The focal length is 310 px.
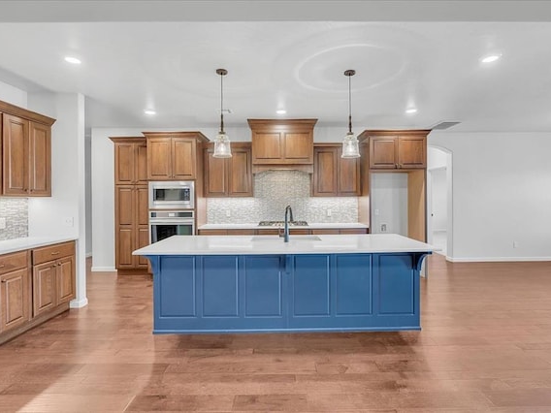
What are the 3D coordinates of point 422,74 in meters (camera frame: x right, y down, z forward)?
(1.60, -1.44, 3.37)

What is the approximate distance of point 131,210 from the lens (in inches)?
221

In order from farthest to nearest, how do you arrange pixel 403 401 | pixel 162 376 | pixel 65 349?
pixel 65 349, pixel 162 376, pixel 403 401

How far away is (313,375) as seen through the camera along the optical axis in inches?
93.9

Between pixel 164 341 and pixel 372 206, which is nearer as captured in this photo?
pixel 164 341

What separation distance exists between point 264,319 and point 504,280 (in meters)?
4.29

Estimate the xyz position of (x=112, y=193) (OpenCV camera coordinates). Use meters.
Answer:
(-3.10, -0.25, 6.03)

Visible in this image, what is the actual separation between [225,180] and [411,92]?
3298mm

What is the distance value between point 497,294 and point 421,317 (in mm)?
1605

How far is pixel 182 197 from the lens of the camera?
530 centimetres

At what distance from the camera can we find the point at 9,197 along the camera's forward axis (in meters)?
3.47

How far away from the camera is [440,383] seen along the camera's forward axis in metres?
2.25

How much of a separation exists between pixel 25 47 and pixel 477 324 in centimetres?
511

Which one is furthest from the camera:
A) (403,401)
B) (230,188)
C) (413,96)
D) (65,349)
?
(230,188)

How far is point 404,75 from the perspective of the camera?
3400 mm

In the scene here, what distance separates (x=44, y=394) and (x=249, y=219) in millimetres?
3989

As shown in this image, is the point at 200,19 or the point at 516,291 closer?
the point at 200,19

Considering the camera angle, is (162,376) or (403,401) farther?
(162,376)

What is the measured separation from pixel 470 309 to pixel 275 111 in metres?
3.75

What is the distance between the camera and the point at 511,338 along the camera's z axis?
2.93m

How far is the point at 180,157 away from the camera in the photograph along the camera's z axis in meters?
5.29

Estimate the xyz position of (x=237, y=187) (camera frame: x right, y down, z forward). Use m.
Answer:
(-0.68, -0.34, 5.64)

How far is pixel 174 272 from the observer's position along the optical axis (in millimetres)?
2988
